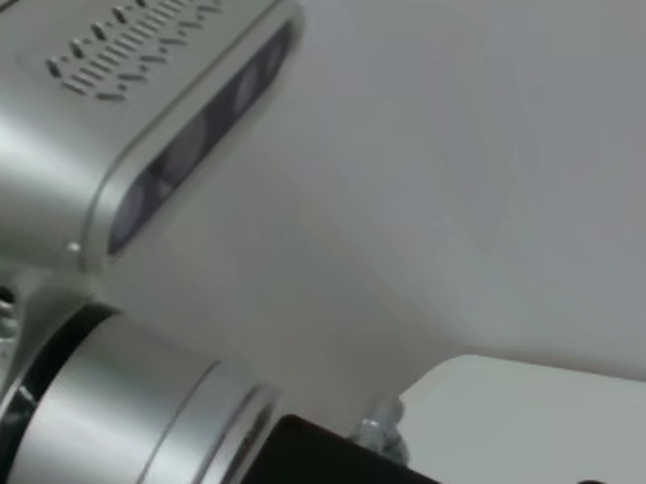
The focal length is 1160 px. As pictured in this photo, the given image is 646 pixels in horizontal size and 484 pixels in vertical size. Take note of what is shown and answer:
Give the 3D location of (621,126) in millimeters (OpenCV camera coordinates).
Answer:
(132, -51, 526)

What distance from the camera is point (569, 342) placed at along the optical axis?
0.670 m

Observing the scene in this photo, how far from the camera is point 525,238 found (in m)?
0.636

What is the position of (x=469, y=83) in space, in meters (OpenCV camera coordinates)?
(0.072, -0.078, 0.584)

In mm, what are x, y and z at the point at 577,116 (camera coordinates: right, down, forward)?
(117, -57, 543)

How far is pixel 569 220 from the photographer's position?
597 mm

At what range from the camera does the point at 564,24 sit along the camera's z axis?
509 millimetres

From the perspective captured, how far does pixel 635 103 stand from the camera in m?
0.511

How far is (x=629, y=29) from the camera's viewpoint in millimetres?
485

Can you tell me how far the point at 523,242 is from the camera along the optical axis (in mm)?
639

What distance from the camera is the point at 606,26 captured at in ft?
1.613

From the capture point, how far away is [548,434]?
2.169 ft
